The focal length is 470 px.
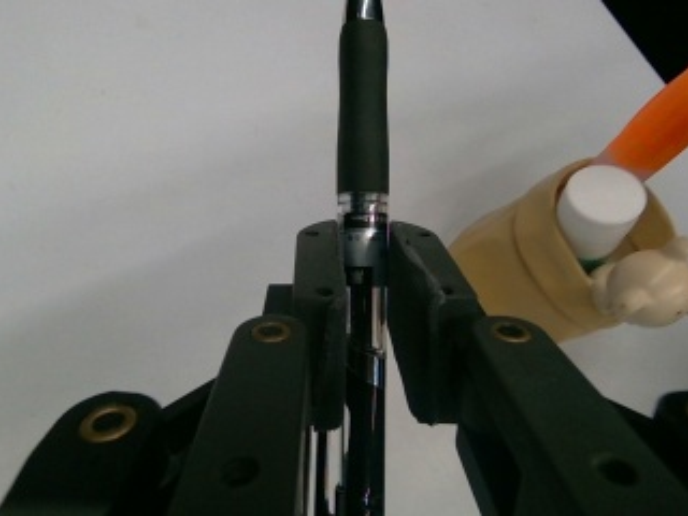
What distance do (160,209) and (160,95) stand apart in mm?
61

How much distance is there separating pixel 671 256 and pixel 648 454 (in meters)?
0.135

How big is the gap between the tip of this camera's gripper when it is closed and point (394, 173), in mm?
160

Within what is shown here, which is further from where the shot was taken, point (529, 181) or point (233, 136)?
point (529, 181)

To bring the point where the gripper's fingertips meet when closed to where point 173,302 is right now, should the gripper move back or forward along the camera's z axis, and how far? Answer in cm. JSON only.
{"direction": "forward", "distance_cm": 7.8}

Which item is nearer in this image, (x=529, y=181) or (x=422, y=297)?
(x=422, y=297)

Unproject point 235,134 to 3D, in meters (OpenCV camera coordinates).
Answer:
(-0.054, -0.061, 0.230)

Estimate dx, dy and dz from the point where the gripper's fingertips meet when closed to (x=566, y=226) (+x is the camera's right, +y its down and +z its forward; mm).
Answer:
(76, -14, 64)

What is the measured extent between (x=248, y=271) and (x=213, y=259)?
1.6cm

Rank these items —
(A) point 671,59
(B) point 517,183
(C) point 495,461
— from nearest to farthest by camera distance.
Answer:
(C) point 495,461 < (B) point 517,183 < (A) point 671,59

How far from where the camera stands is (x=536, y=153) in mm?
319

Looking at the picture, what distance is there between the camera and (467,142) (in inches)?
11.63

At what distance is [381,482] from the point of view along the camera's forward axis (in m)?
0.092

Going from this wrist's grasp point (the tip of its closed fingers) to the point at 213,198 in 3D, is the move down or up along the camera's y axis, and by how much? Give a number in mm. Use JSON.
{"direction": "up", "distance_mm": 29}

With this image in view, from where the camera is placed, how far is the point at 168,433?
0.063 metres

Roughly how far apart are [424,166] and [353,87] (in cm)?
19.0

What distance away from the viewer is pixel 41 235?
0.587 feet

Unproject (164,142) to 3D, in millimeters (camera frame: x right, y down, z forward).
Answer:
(-83, -53, 214)

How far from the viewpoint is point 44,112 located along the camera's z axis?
19.7 cm

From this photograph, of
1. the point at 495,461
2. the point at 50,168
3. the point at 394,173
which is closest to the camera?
the point at 495,461

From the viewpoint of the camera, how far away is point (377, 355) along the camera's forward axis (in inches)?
3.65

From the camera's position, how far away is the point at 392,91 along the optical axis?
286 millimetres

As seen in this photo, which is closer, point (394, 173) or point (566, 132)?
point (394, 173)

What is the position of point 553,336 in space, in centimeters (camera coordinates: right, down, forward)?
(8.9, 3.4, 20.1)

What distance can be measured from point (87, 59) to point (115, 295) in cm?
11.6

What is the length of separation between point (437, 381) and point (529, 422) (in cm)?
2.8

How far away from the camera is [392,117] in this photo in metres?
0.278
